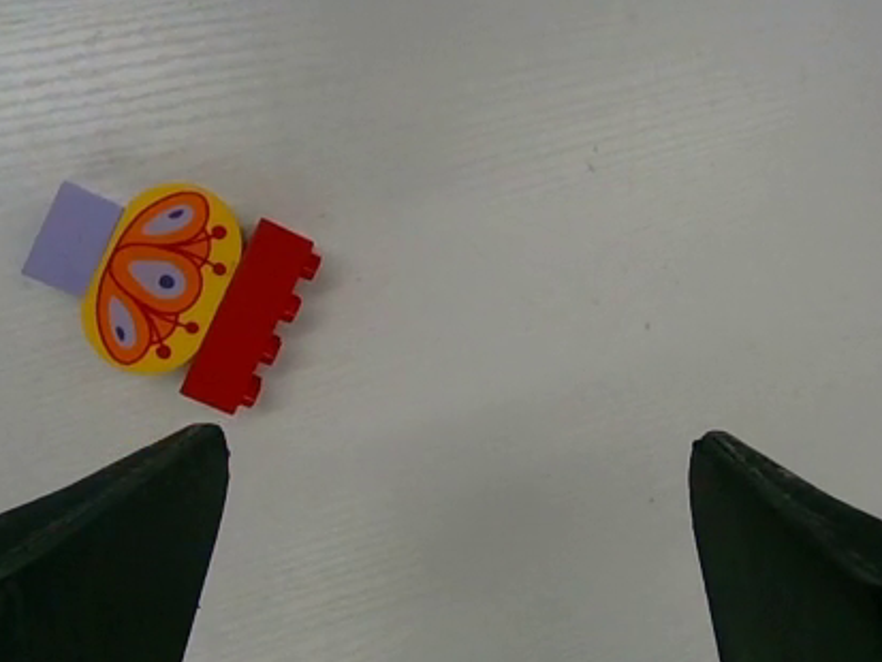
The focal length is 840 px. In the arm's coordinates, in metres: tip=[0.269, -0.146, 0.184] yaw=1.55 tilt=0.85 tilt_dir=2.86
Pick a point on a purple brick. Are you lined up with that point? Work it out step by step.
Purple brick: pixel (80, 221)
Spot straight below the gripper: (340, 364)
Error right in the image ≈ -0.083 m
Error up in the image ≈ 0.048 m
Image right, in the arm's axes = (cos(yaw), sin(yaw)) = (cos(1.55), sin(1.55)) = (0.021, 1.000)
Image up, in the arm's axes = (-sin(yaw), cos(yaw)) = (-1.000, 0.021)
Move = error right · image right + error up · image up = -0.083 · (0.021, 1.000) + 0.048 · (-1.000, 0.021) = (-0.050, -0.082) m
Target = tip + move = (0.269, -0.146) + (-0.050, -0.082) = (0.219, -0.228) m
Length of the move = √((-0.050)² + (-0.082)²) = 0.096 m
Lined up (within 0.02 m)? 0.096 ≥ 0.02, so no
